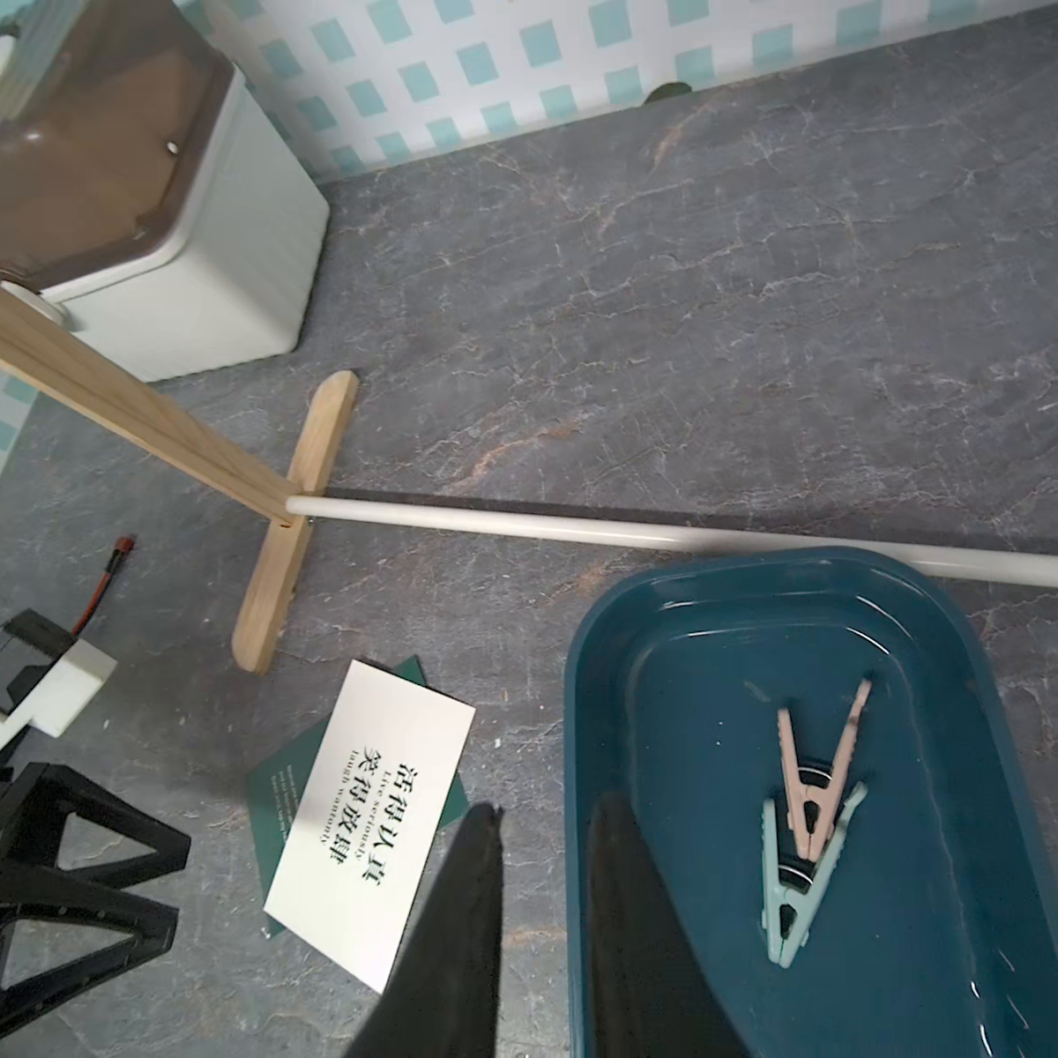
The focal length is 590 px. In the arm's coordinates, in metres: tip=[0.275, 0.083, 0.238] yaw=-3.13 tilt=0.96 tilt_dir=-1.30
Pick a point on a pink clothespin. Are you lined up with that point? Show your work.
Pink clothespin: pixel (801, 795)
Where the gripper would land, going straight down: (710, 833)
Gap right in the picture ~ 0.043 m
Gap up in the picture ~ 0.015 m
Picture right, in the arm's axes = (cos(yaw), sin(yaw)) = (cos(-3.13), sin(-3.13)) = (-1.000, -0.012)
Picture up, in the arm's axes = (-sin(yaw), cos(yaw)) = (0.012, -1.000)
Move = gap right * picture right + gap up * picture up = 0.043 * (-1.000, -0.012) + 0.015 * (0.012, -1.000) = (-0.043, -0.016) m
Goal = tip + move = (0.275, 0.083) + (-0.043, -0.016) = (0.232, 0.067) m
Distance to move = sqrt((-0.043)**2 + (-0.016)**2) = 0.046 m
Lined up (within 0.02 m)? 0.046 >= 0.02, so no
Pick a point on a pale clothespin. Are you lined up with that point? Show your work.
Pale clothespin: pixel (784, 894)
Where the gripper would land, going straight down: (710, 833)
Gap right in the picture ~ 0.030 m
Gap up in the picture ~ -0.022 m
Picture right, in the arm's axes = (cos(yaw), sin(yaw)) = (cos(-3.13), sin(-3.13)) = (-1.000, -0.012)
Picture up, in the arm's axes = (-sin(yaw), cos(yaw)) = (0.012, -1.000)
Move = gap right * picture right + gap up * picture up = 0.030 * (-1.000, -0.012) + (-0.022) * (0.012, -1.000) = (-0.030, 0.022) m
Goal = tip + move = (0.275, 0.083) + (-0.030, 0.022) = (0.245, 0.105) m
Distance to move = sqrt((-0.030)**2 + 0.022**2) = 0.037 m
Lined up (within 0.02 m)? 0.037 >= 0.02, so no
